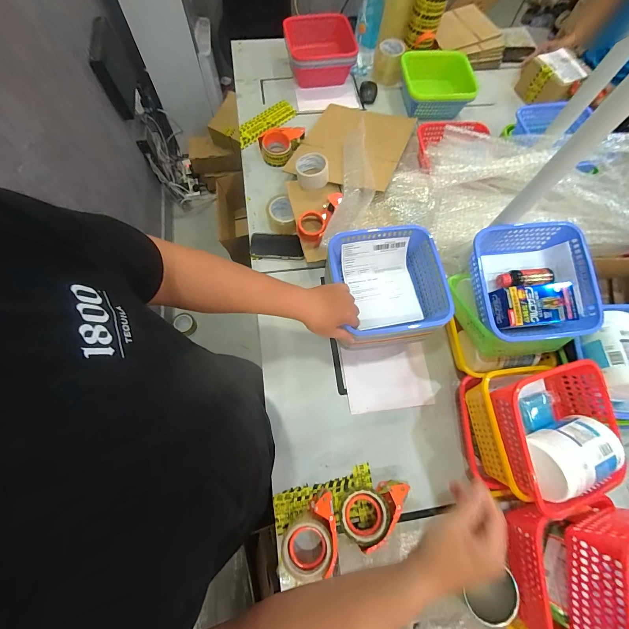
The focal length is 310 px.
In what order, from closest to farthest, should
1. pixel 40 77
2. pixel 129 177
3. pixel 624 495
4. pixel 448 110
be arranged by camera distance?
pixel 624 495
pixel 40 77
pixel 448 110
pixel 129 177

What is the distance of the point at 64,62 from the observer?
902 millimetres

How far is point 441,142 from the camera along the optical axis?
0.810m

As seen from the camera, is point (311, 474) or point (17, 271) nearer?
point (17, 271)

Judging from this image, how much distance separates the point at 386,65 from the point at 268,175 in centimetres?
62.9

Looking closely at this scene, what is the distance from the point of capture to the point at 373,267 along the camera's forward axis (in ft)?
2.351

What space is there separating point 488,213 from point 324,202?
412 millimetres

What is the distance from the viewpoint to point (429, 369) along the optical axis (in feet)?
2.548

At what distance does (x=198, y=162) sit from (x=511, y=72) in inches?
59.30

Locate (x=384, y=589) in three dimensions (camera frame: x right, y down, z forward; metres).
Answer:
(0.076, 0.296, 0.336)

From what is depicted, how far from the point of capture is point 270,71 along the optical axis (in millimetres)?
1170

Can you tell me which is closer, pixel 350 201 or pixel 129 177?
pixel 350 201

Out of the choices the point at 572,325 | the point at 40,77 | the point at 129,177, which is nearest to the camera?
the point at 572,325

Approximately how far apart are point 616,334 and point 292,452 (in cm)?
69.3

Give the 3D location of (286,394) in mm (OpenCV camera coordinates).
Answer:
(-66, 189, 739)

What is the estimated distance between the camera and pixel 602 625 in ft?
1.440

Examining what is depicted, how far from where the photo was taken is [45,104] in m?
0.826

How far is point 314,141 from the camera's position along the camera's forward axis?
3.164 feet

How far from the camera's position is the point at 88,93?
3.356ft

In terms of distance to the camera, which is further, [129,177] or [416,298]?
[129,177]

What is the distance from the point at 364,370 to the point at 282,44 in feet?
4.022

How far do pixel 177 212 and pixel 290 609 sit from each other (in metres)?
1.874

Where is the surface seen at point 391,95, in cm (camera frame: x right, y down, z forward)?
(27.9, -79.3, 113.1)
